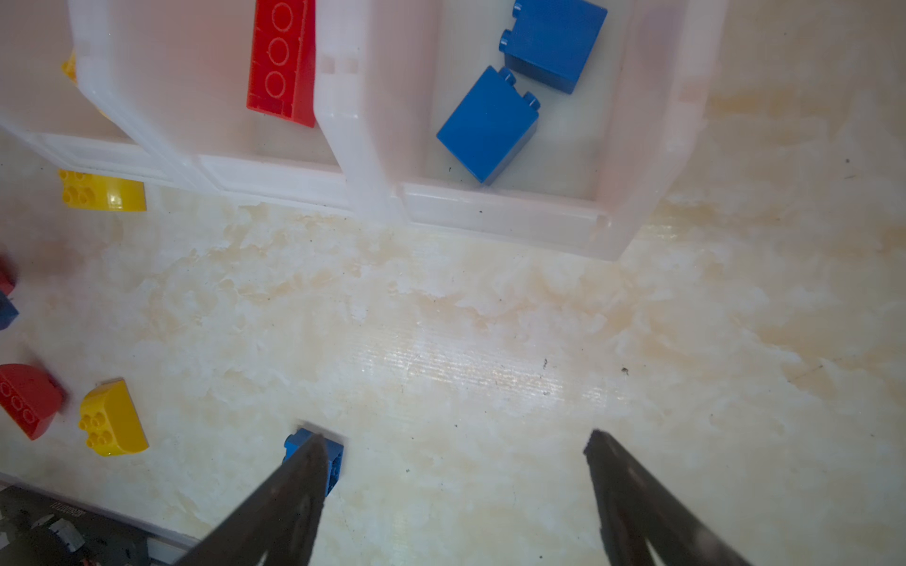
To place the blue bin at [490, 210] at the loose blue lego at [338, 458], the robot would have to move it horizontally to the left in the image.
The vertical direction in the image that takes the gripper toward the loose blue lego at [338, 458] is down.
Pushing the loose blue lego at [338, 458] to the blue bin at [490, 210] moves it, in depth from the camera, closer
